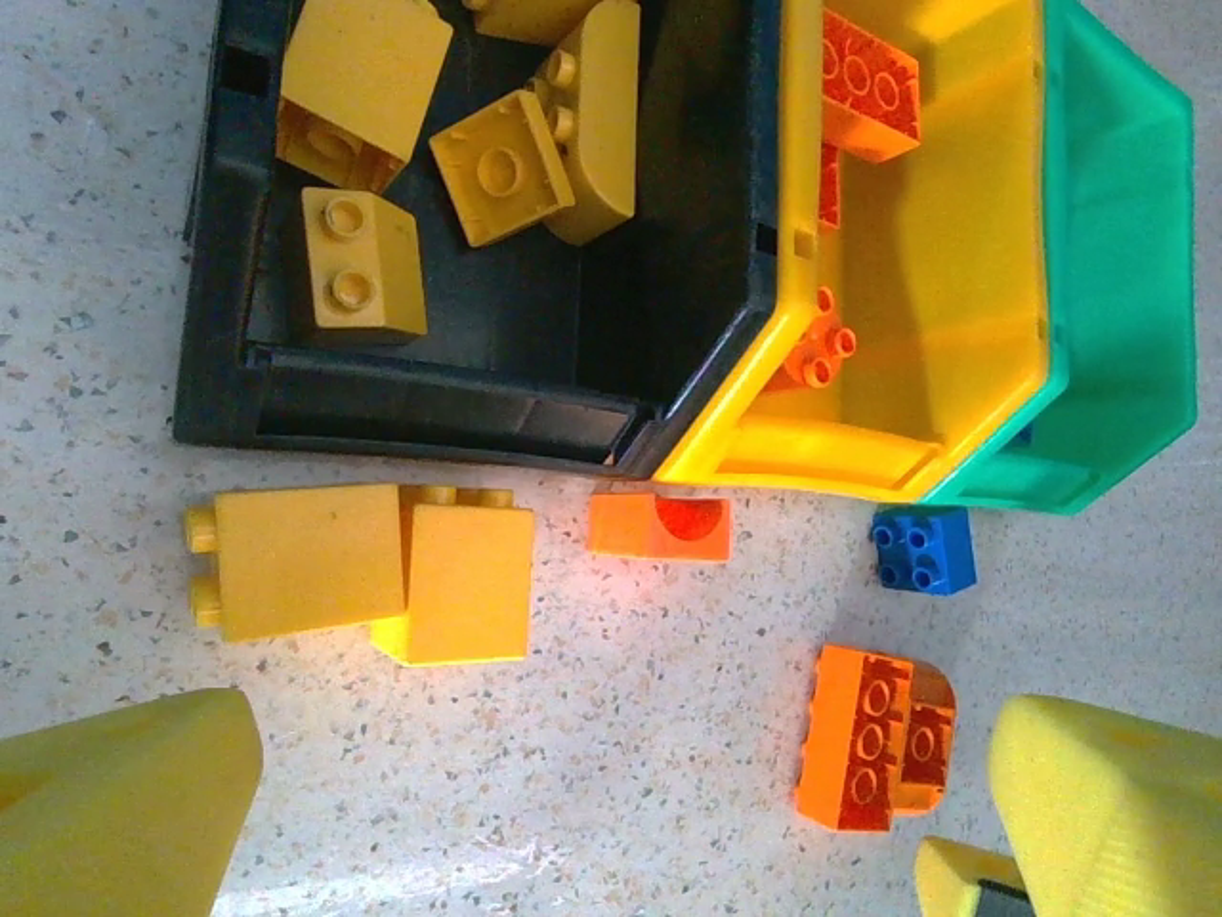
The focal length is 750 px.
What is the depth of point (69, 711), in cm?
16.3
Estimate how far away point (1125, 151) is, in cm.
32.7
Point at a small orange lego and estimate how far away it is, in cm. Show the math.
Location: (646, 526)
Opposite edges: (591, 524), (730, 529)
Apparent size = √((730 - 591)² + (529 - 524)²) = 139 px
Actual size ≈ 4.3 cm
Distance from the camera = focal length · actual size / apparent size = 750 · 4.3 / 139 = 23.2 cm
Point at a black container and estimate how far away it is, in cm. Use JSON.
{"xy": [566, 358], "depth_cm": 23.1}
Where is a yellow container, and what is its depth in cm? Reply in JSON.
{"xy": [930, 266], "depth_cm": 26.8}
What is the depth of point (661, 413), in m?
0.193
